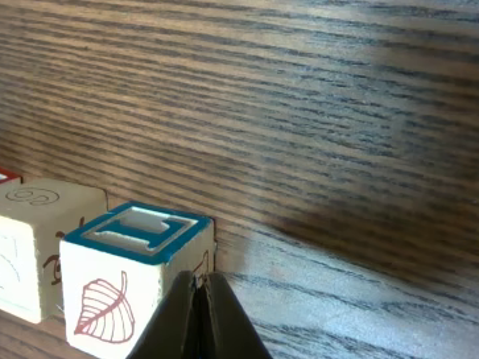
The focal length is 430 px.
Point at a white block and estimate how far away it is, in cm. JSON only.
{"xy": [144, 243], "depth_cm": 10.4}
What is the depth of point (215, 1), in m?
0.107
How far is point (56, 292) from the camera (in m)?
0.118
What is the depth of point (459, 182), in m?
0.090
